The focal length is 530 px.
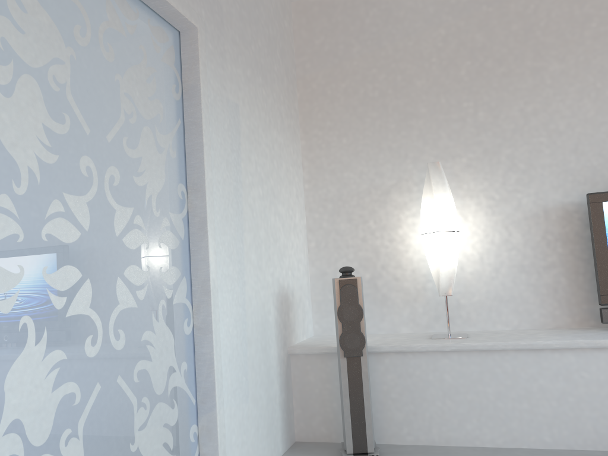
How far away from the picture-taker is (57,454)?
174cm

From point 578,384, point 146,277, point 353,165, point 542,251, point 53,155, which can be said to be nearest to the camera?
point 53,155

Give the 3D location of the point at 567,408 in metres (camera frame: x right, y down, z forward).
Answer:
(1.59, 1.09, 3.17)

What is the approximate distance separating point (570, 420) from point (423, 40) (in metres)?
2.91

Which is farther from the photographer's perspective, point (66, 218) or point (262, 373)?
point (262, 373)

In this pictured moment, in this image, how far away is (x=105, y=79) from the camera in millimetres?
2157

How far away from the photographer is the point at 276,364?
345cm

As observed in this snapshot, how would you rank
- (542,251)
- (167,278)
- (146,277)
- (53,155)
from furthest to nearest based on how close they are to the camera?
1. (542,251)
2. (167,278)
3. (146,277)
4. (53,155)

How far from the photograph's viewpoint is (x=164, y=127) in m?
2.56

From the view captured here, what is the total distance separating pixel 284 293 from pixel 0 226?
2.29m

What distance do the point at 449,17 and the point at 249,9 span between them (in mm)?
1631

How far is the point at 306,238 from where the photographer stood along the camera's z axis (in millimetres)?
4354

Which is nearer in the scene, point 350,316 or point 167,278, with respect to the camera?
point 167,278

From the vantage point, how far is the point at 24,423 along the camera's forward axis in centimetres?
162

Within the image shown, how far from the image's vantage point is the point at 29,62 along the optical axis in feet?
5.82

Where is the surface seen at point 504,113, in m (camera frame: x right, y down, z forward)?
(1.51, -0.86, 3.97)

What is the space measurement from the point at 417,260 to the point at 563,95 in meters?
1.61

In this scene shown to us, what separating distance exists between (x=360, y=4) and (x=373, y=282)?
2294mm

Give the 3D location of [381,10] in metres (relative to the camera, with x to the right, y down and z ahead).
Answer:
(0.63, -1.78, 4.31)

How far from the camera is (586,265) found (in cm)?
373

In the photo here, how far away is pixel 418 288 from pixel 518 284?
2.36ft

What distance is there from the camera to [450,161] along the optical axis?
13.3ft

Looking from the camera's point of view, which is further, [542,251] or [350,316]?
[542,251]
